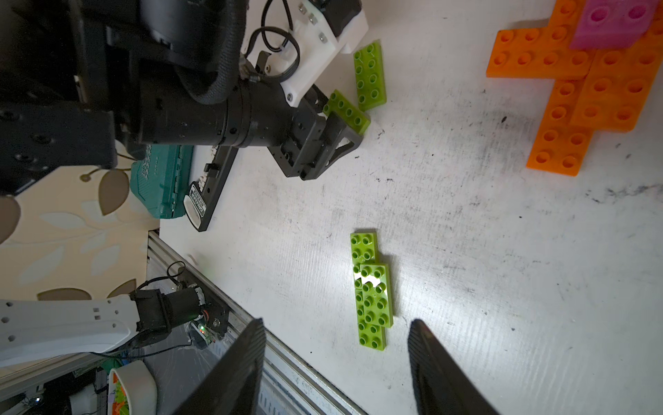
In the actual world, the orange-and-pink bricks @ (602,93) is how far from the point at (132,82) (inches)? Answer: 12.0 inches.
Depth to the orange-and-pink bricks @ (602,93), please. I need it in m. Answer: 0.157 meters.
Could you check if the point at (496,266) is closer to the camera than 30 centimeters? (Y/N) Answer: Y.
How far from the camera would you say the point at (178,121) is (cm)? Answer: 15.9 centimeters.
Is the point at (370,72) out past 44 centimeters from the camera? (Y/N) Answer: N.
